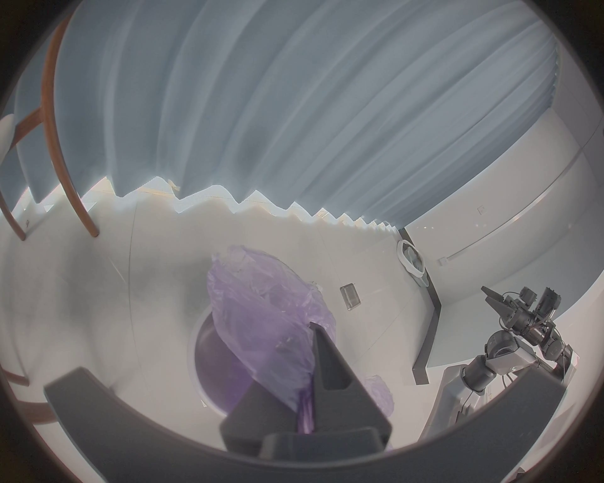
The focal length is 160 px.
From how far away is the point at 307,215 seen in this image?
90.0cm

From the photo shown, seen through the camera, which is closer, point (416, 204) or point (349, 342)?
point (349, 342)

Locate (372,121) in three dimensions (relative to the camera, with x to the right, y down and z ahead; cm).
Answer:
(26.3, -45.2, 49.7)

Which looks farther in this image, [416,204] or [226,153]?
[416,204]

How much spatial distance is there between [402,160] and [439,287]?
1.72 meters

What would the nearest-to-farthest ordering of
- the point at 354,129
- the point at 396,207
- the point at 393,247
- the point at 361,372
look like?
the point at 354,129, the point at 361,372, the point at 396,207, the point at 393,247

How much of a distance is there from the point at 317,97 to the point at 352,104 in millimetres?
110

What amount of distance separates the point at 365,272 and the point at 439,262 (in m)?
1.36

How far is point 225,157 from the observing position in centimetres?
48.5

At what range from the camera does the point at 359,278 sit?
0.89 metres

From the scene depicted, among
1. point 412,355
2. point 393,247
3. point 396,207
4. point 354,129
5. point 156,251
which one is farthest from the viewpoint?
point 393,247

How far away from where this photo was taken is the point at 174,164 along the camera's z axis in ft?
1.21

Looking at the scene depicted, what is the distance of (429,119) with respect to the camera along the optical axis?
49.8 cm

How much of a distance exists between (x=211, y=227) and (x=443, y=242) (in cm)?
218.8

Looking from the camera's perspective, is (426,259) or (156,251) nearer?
(156,251)

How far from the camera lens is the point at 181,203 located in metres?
0.49

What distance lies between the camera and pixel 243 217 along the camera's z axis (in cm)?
63.3

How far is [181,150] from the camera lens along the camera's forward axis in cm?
33.0

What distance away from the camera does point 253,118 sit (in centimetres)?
39.1

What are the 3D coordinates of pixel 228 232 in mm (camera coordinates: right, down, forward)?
(-264, -36, 562)

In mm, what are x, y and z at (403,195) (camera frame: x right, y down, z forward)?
(721, -335, 1022)

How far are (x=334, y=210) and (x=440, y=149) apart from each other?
73.1 cm

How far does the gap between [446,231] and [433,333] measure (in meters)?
1.14
